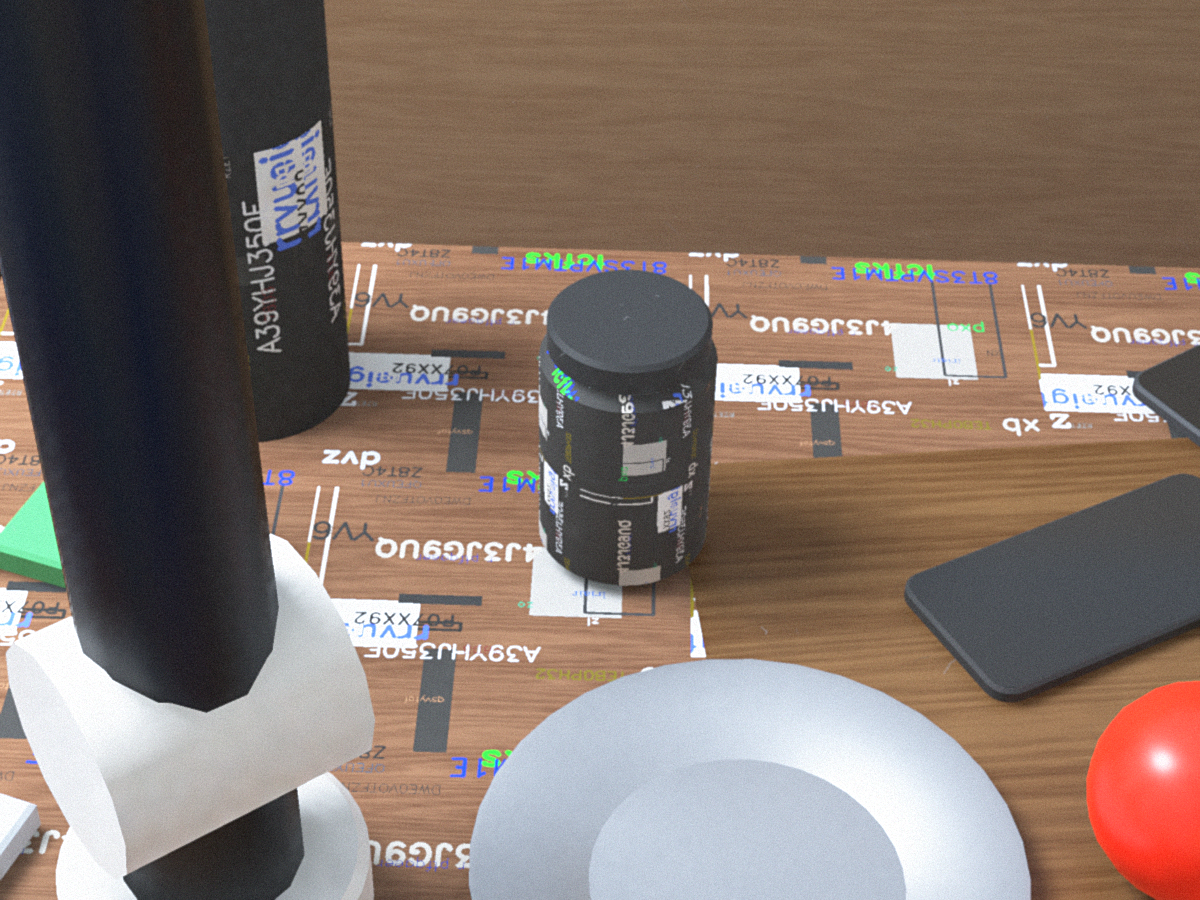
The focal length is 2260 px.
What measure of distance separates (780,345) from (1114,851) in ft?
1.143

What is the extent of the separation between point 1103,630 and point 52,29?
540 mm

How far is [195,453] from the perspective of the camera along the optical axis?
2.139ft

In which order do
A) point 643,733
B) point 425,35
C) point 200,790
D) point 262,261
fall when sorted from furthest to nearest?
1. point 425,35
2. point 262,261
3. point 643,733
4. point 200,790

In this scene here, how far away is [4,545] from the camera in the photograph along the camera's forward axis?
0.952 m

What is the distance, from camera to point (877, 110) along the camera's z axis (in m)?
1.381

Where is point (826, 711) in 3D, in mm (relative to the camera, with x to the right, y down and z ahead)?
(89, 103, 892)

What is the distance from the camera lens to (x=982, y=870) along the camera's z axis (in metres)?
0.834

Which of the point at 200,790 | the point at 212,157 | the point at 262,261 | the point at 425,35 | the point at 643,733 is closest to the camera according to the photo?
the point at 212,157

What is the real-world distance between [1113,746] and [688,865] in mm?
162

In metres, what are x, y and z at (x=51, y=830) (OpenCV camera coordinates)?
(-0.208, 0.144, 0.856)

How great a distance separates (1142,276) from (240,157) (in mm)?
469

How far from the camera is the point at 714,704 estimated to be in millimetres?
895

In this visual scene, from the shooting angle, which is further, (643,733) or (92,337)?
(643,733)

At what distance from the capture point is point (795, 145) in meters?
1.399

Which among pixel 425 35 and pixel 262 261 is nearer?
pixel 262 261

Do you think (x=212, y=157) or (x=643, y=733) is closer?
(x=212, y=157)

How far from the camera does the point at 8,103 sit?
0.573 metres

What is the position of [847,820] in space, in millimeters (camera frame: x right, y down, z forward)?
(94, 141, 861)

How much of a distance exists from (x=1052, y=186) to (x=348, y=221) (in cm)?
44.5

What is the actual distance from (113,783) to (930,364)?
50.9 cm

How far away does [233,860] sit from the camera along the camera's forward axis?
764mm

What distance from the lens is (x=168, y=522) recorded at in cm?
66.2
